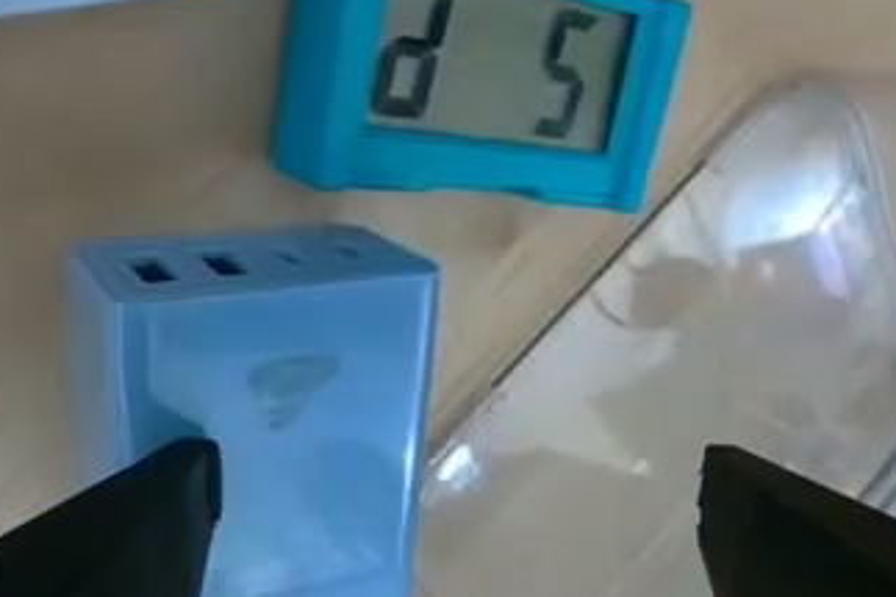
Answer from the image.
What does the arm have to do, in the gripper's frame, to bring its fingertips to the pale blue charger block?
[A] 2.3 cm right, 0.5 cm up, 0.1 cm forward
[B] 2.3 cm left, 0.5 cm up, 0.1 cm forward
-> B
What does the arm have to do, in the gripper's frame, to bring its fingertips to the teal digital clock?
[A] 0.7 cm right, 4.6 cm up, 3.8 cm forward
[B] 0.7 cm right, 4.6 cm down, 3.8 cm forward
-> A
